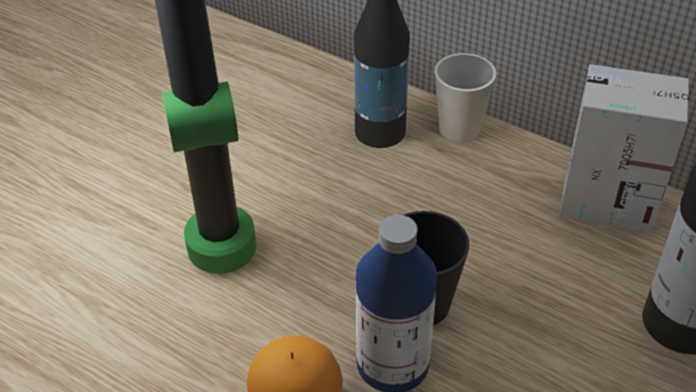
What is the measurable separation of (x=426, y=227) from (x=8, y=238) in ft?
1.47

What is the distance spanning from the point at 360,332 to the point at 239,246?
7.13 inches

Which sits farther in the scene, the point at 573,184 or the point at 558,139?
the point at 558,139

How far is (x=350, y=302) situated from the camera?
0.93 metres

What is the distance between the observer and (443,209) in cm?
101.4

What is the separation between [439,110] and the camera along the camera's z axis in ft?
3.51

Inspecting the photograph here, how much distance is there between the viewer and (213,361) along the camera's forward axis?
2.881 ft

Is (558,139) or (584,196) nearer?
(584,196)

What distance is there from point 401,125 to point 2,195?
45.6 cm

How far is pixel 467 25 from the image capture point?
1.39 m

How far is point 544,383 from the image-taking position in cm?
85.7

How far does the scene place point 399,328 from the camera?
0.78m

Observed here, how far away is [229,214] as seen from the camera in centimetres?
91.8

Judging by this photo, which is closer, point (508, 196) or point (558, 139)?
point (508, 196)

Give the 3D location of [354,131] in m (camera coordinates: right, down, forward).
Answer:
(0.008, -0.076, 1.104)

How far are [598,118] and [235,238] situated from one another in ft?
1.22

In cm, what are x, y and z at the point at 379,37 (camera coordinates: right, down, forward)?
(3.2, -16.5, 97.9)

